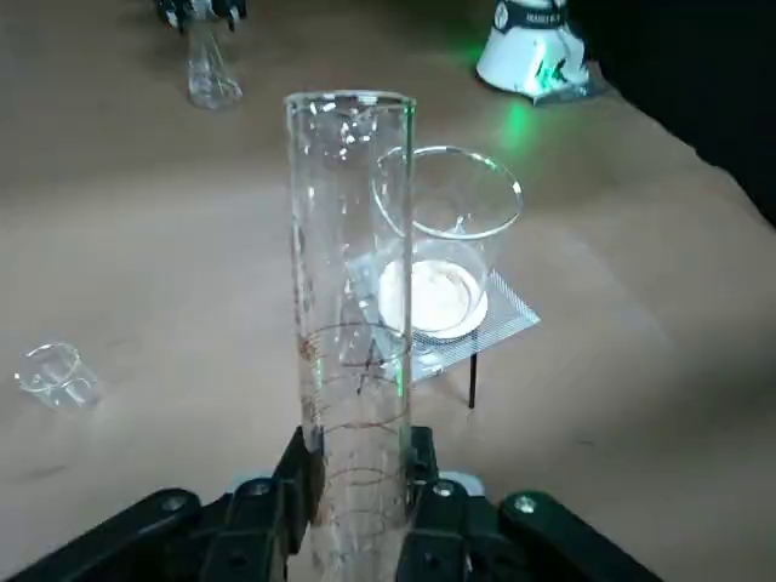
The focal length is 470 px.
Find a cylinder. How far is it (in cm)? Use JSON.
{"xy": [352, 205], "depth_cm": 10.9}
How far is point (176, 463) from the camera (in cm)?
42.9
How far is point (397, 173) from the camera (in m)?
0.11
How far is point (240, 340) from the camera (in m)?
0.52
